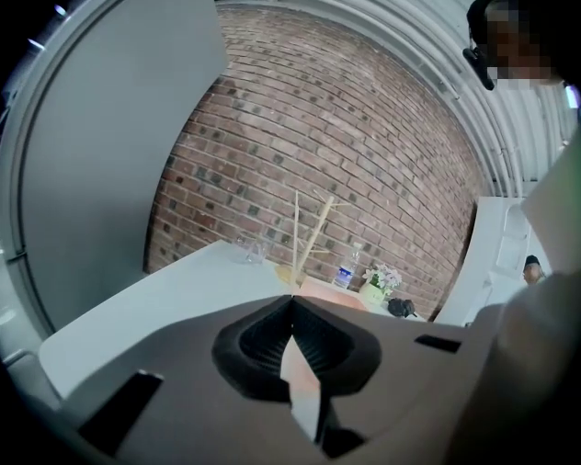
What is the distance between the camera and pixel [214, 208]?
Answer: about 53 cm
I'm trying to figure out if pixel [282, 174] or pixel [256, 306] is closer to the camera. Which?
Answer: pixel [256, 306]
What is the depth value of pixel [387, 135]?
Answer: about 55 cm
how far apart pixel [256, 306] and pixel [183, 160]
Answer: about 70 cm
What's the z-distance of pixel [183, 160] from the camera?
Answer: about 48 cm
